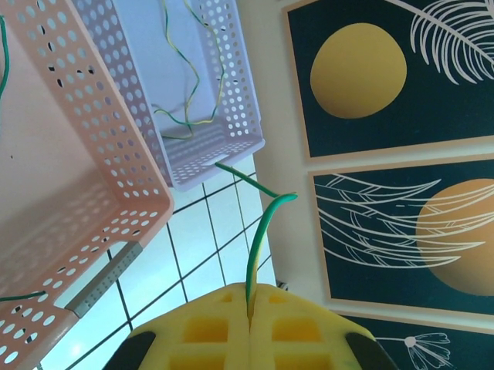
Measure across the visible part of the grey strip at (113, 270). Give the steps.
True size ≈ 7.7 cm
Edge pixels: (73, 312), (139, 244)
Size in pixels = √((139 − 73)² + (312 − 244)²) = 95 px
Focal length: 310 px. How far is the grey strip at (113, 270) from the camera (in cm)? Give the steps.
Depth = focal length × true size / size in pixels = 310 × 7.7 / 95 = 25.1 cm
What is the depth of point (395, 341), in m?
0.698
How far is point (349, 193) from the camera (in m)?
0.663
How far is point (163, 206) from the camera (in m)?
0.335
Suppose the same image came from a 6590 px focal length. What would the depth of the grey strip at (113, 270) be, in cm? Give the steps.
Depth = focal length × true size / size in pixels = 6590 × 7.7 / 95 = 534.1 cm
